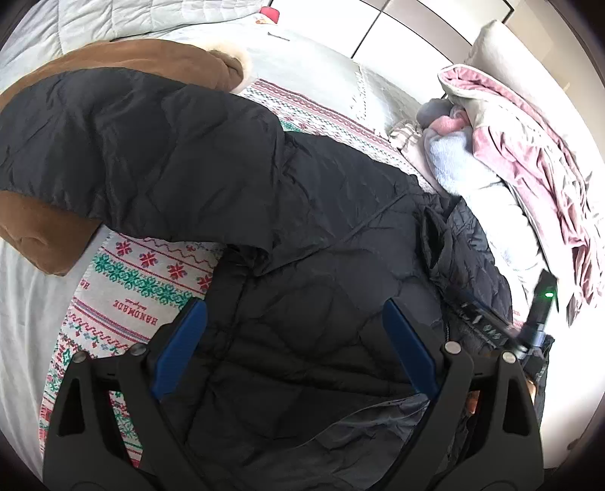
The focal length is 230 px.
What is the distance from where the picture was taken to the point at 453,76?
31.2 cm

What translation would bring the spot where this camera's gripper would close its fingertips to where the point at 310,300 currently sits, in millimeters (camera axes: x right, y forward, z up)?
(13, 64, -17)

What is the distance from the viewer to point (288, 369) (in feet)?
0.508

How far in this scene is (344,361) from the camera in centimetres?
17.8

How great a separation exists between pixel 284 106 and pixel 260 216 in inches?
11.91

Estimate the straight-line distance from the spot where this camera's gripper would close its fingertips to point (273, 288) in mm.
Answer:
59

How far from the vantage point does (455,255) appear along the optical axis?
0.933 ft

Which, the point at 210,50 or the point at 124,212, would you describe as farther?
the point at 210,50

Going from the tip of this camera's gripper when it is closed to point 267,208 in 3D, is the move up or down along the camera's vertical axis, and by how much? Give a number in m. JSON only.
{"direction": "up", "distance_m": 0.061}

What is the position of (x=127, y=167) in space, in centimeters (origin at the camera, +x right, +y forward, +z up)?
(-12.5, 13.5, 5.4)

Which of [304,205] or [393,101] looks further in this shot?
[393,101]

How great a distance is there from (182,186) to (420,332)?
0.175 m

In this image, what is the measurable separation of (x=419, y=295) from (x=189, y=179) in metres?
0.279

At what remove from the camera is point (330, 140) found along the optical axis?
294mm

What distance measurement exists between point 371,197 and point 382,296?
11.9 cm

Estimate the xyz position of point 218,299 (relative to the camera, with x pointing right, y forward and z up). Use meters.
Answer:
(-0.058, 0.164, -0.045)

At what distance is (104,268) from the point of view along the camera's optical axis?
0.144m

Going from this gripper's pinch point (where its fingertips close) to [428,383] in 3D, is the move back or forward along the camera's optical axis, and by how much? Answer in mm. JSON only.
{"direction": "back", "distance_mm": 71}

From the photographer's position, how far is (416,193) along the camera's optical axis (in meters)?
0.327

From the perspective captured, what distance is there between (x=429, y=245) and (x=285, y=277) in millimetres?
203

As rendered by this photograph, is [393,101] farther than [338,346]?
Yes

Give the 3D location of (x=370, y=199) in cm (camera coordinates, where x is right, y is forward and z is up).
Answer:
(9.2, 27.0, 4.9)

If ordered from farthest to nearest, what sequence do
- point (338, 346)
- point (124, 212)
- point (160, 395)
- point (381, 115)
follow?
point (381, 115)
point (338, 346)
point (124, 212)
point (160, 395)

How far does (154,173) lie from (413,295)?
0.972 feet

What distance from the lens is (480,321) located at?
0.555 ft

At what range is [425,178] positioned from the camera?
44.4 centimetres

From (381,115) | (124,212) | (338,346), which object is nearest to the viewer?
(124,212)
